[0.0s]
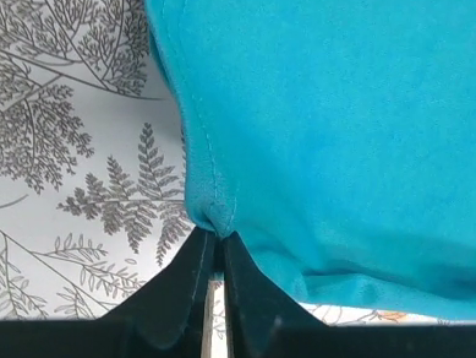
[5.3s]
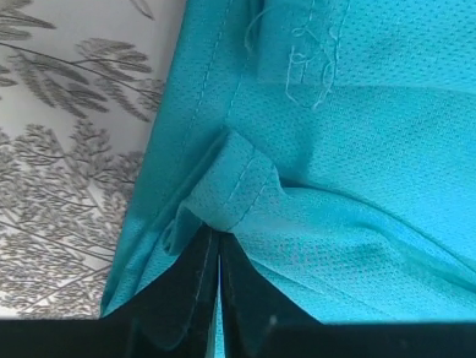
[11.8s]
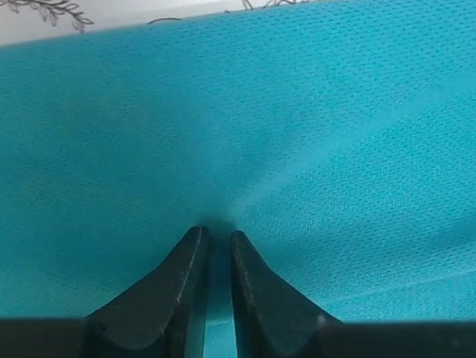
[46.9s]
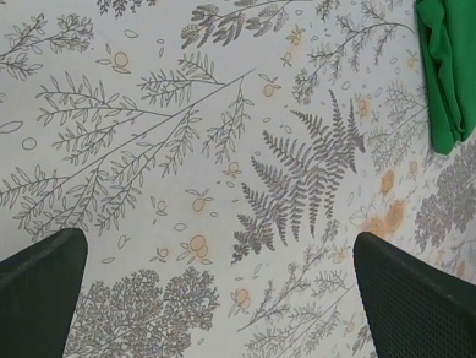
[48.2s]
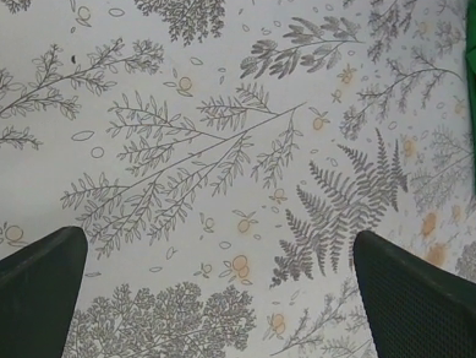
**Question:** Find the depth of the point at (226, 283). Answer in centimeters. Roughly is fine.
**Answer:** roughly 30 cm

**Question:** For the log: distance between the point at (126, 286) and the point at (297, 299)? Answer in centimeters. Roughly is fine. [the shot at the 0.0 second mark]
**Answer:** roughly 8 cm

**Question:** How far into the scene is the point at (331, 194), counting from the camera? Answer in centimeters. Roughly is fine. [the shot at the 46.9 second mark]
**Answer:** roughly 38 cm

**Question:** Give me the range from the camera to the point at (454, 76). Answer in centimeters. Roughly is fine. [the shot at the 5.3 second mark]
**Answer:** roughly 13 cm

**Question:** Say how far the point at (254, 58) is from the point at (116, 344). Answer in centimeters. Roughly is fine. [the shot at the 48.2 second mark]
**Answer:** roughly 18 cm

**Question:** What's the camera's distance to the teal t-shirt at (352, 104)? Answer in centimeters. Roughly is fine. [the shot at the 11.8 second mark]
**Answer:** roughly 14 cm

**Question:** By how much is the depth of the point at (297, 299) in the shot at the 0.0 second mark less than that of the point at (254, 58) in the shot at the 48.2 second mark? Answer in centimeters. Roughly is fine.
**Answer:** 7 cm

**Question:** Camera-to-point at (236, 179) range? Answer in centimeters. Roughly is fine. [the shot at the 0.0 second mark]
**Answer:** roughly 20 cm

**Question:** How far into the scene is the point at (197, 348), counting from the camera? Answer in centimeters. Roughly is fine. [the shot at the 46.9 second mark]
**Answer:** roughly 31 cm

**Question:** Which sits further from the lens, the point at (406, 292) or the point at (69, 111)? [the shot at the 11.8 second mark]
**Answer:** the point at (406, 292)

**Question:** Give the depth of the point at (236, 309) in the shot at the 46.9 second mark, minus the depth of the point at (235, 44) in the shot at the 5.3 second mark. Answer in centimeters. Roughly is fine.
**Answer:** 20 cm

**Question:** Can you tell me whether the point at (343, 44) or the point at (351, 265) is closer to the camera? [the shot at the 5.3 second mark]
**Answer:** the point at (343, 44)

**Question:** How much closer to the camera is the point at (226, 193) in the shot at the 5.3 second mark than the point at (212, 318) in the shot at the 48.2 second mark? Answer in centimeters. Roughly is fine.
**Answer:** 15 cm

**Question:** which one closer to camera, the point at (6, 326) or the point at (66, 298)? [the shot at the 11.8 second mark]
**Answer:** the point at (6, 326)

